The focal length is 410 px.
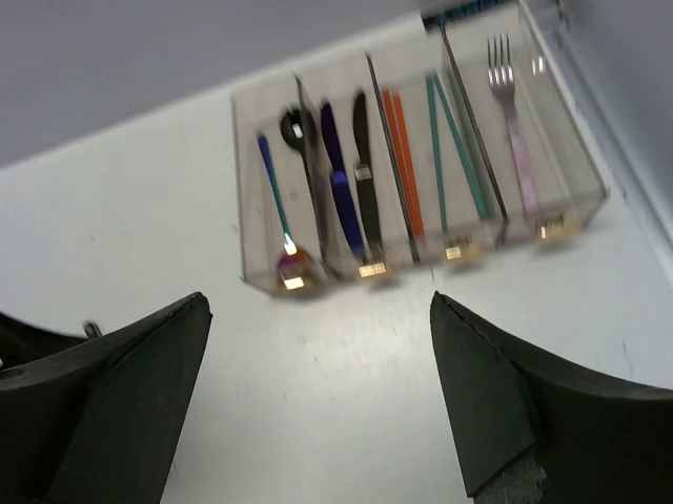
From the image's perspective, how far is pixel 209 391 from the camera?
1.389ft

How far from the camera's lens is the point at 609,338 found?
0.345m

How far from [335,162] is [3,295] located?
0.474 metres

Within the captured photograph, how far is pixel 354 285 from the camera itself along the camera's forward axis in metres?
0.419

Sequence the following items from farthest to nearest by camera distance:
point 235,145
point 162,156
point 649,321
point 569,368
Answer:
1. point 162,156
2. point 235,145
3. point 649,321
4. point 569,368

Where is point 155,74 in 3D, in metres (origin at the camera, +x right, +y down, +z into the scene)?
(-0.234, -0.237, 0.524)

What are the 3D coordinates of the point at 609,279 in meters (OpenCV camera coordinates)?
(0.240, 0.019, 0.360)

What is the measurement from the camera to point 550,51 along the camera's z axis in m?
0.468

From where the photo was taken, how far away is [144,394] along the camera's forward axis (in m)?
0.100

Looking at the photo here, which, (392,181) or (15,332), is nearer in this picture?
(15,332)

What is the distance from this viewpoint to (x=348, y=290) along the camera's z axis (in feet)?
1.375

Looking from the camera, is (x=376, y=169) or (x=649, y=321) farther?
(x=376, y=169)

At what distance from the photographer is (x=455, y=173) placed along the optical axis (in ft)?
1.406

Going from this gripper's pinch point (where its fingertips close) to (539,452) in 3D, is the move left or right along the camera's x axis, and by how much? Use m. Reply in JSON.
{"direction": "right", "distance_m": 0.042}

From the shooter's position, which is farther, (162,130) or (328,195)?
(162,130)

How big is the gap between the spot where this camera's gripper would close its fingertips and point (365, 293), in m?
0.267

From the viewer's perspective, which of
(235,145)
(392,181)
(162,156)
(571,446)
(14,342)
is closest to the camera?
(571,446)

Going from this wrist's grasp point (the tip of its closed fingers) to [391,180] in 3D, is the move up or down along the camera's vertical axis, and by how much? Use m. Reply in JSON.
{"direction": "up", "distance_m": 0.101}

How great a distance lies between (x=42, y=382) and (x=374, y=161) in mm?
419

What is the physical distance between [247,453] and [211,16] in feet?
1.558

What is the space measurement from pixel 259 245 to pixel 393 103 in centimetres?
22.4

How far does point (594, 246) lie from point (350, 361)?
248 millimetres

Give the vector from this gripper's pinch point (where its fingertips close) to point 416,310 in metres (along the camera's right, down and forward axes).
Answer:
(0.083, 0.033, 0.246)

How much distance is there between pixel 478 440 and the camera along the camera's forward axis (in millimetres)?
101

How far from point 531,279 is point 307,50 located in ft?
1.290

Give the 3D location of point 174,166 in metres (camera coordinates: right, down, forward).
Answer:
(-0.212, -0.119, 0.533)

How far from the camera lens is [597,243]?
372 millimetres
